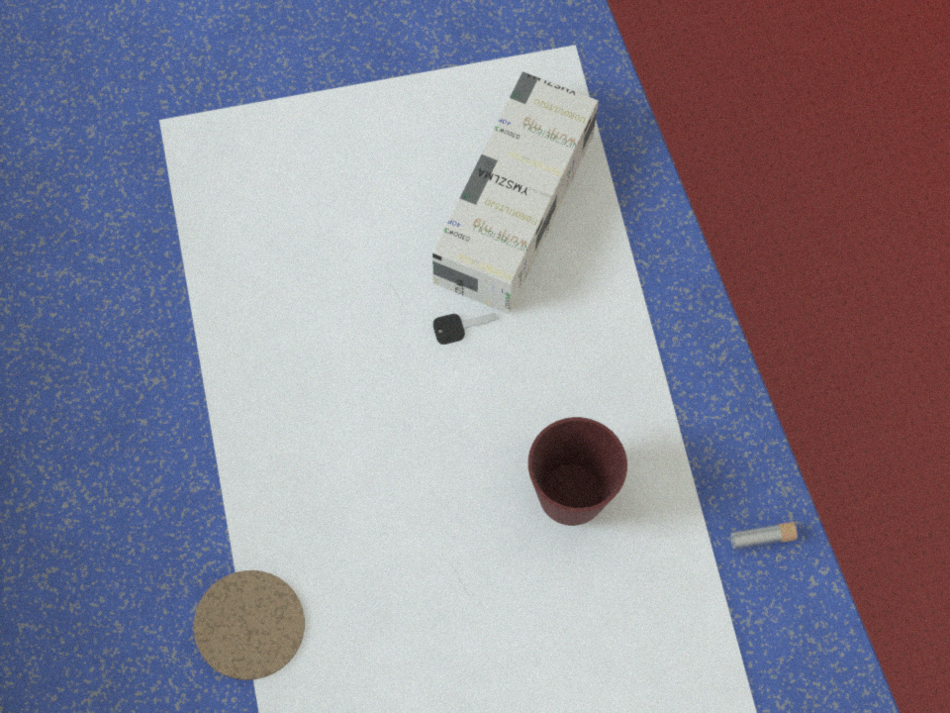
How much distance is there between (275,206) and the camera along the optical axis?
1.50 meters

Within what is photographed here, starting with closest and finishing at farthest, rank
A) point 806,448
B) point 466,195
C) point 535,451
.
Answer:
point 535,451 < point 466,195 < point 806,448

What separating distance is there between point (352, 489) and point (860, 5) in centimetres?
132.6

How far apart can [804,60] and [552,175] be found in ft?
3.44

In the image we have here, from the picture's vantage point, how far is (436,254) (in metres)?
1.42

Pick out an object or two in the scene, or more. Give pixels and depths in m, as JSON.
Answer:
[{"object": "box", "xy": [515, 192], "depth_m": 1.435}, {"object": "key", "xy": [457, 326], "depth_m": 1.455}]

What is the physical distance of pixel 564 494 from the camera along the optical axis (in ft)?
4.60

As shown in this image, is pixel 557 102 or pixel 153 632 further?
pixel 557 102

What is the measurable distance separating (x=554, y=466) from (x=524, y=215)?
20.4 cm

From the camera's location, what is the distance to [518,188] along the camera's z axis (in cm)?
143.7

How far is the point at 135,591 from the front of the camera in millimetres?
1374

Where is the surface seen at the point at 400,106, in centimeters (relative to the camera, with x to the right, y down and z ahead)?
(-6.5, -21.7, 153.4)

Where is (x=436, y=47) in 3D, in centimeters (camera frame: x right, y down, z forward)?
(-3.4, -27.3, 155.9)

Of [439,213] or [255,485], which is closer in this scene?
[255,485]

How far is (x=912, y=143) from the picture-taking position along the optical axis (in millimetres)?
2339

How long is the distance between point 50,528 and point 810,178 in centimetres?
126.2

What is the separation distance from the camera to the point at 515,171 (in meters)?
1.44

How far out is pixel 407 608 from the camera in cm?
137.0
